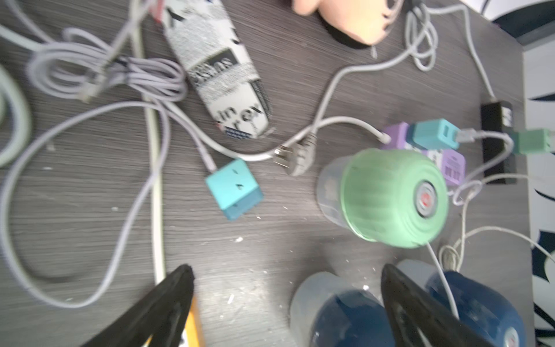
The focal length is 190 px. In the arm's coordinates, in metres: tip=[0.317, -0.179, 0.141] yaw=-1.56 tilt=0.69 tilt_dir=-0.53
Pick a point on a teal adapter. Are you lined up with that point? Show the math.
Teal adapter: pixel (232, 183)
Spot straight below the gripper: (237, 229)
Offset right in the image: about -0.011 m
Offset up in the image: about 0.045 m
Image right, in the arm's axes = (cos(yaw), sin(yaw)) = (cos(-1.56), sin(-1.56)) = (0.011, -1.000)
Image up, in the arm's axes = (-sin(yaw), cos(yaw)) = (1.000, 0.011)
Move = offset right * image right + offset up * image up = -0.011 * (0.011, -1.000) + 0.045 * (1.000, 0.011) = (0.045, 0.011) m
Goal = tip + move = (0.317, -0.179) + (0.045, 0.011) = (0.362, -0.168) m
Distance to move = sqrt(0.045^2 + 0.011^2) = 0.046 m
Lined up (within 0.02 m)? 0.046 >= 0.02, so no
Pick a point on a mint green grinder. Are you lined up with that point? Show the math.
Mint green grinder: pixel (380, 190)
Spot straight below the gripper: (237, 229)
Offset right in the image: about 0.092 m
Offset up in the image: about 0.038 m
Image right, in the arm's axes = (cos(yaw), sin(yaw)) = (cos(-1.56), sin(-1.56)) = (0.011, -1.000)
Image up, in the arm's axes = (-sin(yaw), cos(yaw)) = (1.000, 0.011)
Move = offset right * image right + offset up * image up = 0.092 * (0.011, -1.000) + 0.038 * (1.000, 0.011) = (0.039, -0.092) m
Goal = tip + move = (0.317, -0.179) + (0.039, -0.092) = (0.356, -0.271) m
Distance to move = sqrt(0.039^2 + (-0.092)^2) = 0.100 m
Lined up (within 0.02 m)? 0.100 >= 0.02, so no
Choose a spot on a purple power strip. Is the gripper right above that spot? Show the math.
Purple power strip: pixel (449, 160)
Spot straight below the gripper: (237, 229)
Offset right in the image: about 0.327 m
Offset up in the image: about 0.079 m
Image right, in the arm's axes = (cos(yaw), sin(yaw)) = (cos(-1.56), sin(-1.56)) = (0.011, -1.000)
Image up, in the arm's axes = (-sin(yaw), cos(yaw)) = (1.000, 0.011)
Move = offset right * image right + offset up * image up = 0.327 * (0.011, -1.000) + 0.079 * (1.000, 0.011) = (0.083, -0.326) m
Goal = tip + move = (0.317, -0.179) + (0.083, -0.326) = (0.400, -0.505) m
Distance to move = sqrt(0.083^2 + (-0.326)^2) = 0.336 m
Lined up (within 0.02 m)? 0.336 >= 0.02, so no
